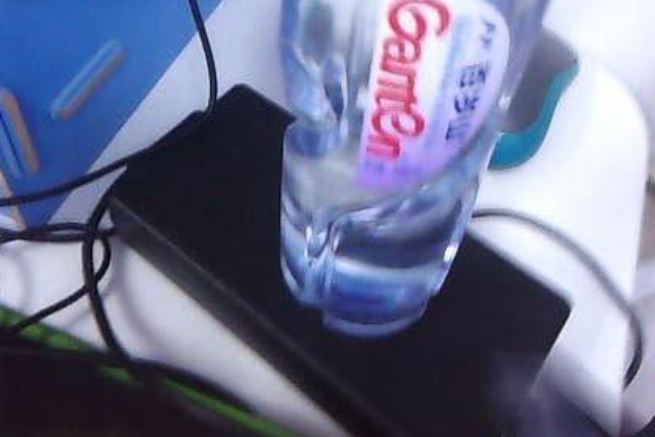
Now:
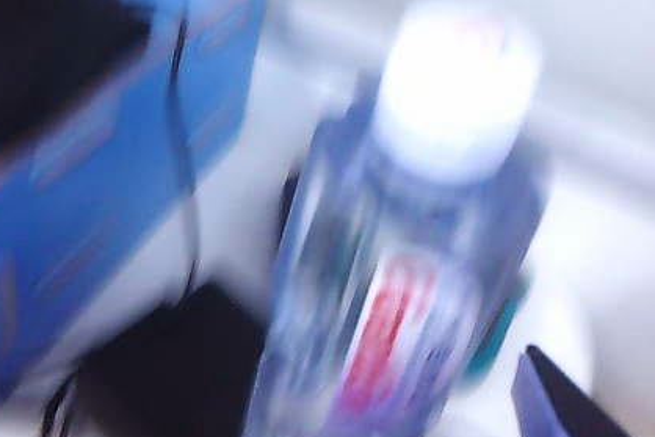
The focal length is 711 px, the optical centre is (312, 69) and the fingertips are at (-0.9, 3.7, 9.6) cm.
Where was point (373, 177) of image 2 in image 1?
out of view
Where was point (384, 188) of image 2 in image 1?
out of view
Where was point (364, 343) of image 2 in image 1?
[384, 77]
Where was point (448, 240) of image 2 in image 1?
out of view
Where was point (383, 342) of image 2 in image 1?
[406, 70]
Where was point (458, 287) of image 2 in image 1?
out of view
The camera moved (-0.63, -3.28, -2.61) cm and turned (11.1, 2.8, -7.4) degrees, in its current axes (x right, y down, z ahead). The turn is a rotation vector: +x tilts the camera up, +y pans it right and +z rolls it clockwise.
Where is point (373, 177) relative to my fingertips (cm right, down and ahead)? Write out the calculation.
Same point in image 1: out of view, so can't triangulate
Depth by eye ~ 16.0 cm
Right of the camera = (x - centre x) * depth / focal length = (373 - 312) * 16.0 / 711 = 1.4 cm
Down from the camera = (y - centre y) * depth / focal length = (177 - 69) * 16.0 / 711 = 2.4 cm
From the fingertips = (right, down, depth) - fingertips = (1.4, 2.4, 16.0) - (-0.9, 3.7, 9.6) = (2.3, -1.3, 6.4) cm
Between the fingers? no
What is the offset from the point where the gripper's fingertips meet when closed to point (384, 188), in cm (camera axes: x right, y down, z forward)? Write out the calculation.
Same point in image 1: out of view, so can't triangulate
Depth by eye ~ 15.8 cm
Right of the camera = (x - centre x) * depth / focal length = (384 - 312) * 15.8 / 711 = 1.6 cm
Down from the camera = (y - centre y) * depth / focal length = (188 - 69) * 15.8 / 711 = 2.6 cm
From the fingertips = (right, down, depth) - fingertips = (1.6, 2.6, 15.8) - (-0.9, 3.7, 9.6) = (2.5, -1.1, 6.2) cm
Between the fingers? no
